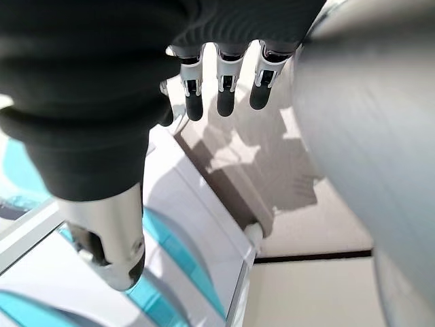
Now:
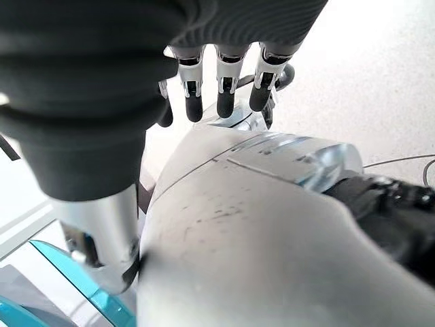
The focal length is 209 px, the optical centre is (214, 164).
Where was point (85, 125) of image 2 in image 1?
on the gripper
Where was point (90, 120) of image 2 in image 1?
on the gripper
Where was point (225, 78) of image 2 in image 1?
on the gripper
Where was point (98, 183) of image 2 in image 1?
on the gripper
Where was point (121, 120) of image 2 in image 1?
on the gripper
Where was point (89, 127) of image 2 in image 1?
on the gripper
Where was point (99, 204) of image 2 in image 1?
on the gripper
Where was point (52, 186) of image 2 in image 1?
on the gripper
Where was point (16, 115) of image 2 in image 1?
on the gripper
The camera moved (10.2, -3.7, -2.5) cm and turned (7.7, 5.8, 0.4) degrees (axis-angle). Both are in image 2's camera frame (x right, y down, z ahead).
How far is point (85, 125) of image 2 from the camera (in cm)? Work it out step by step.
In image 1: it moves with the camera, so can't triangulate
Depth ≈ 4.4 cm
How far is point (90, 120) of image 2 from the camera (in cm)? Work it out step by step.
In image 1: it moves with the camera, so can't triangulate
Depth ≈ 4.4 cm
